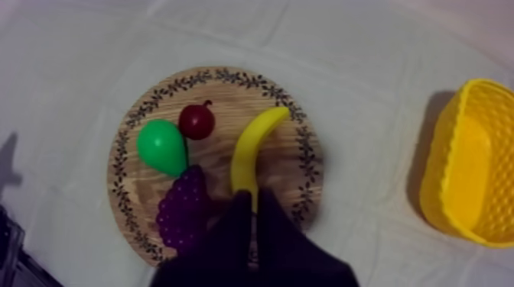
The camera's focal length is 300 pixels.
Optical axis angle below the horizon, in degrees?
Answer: 78°
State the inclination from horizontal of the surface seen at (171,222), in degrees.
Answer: 6°
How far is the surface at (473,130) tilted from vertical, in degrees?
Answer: 85°
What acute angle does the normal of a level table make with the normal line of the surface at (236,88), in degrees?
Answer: 7°
